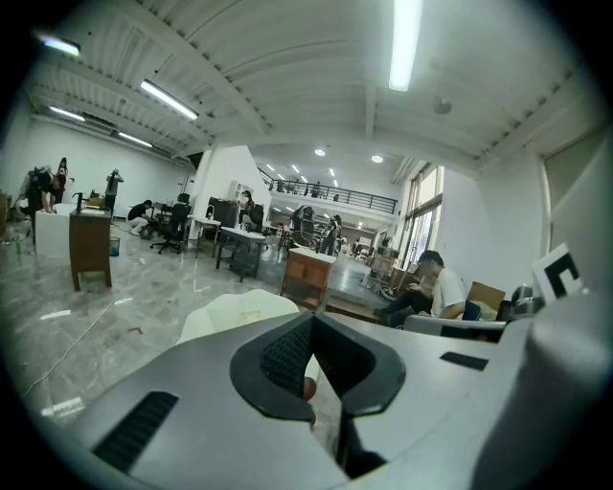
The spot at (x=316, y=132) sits 2.01 m from the camera.
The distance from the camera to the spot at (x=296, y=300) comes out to 1.94 m.
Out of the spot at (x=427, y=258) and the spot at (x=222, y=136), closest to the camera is the spot at (x=427, y=258).
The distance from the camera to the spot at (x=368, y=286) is 2.59 m.
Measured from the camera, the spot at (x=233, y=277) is 2.19 m away.
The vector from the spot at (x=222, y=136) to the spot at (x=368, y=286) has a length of 4.65 m.
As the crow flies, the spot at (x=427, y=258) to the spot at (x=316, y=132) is 2.35 m.
